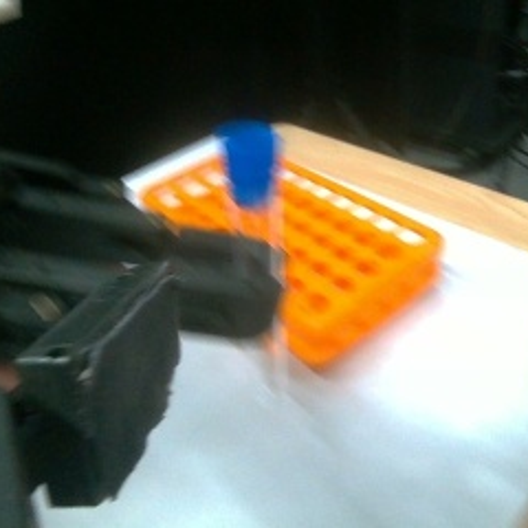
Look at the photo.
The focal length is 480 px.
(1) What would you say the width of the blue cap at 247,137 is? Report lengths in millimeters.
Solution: Roughly 13 millimeters
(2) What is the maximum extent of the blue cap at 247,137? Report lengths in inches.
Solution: Roughly 0.9 inches
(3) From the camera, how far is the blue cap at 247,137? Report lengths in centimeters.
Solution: Roughly 12.3 centimeters
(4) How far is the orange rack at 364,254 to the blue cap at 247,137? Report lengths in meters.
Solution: Roughly 0.203 meters
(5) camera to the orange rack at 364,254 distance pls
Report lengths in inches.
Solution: Roughly 12.5 inches
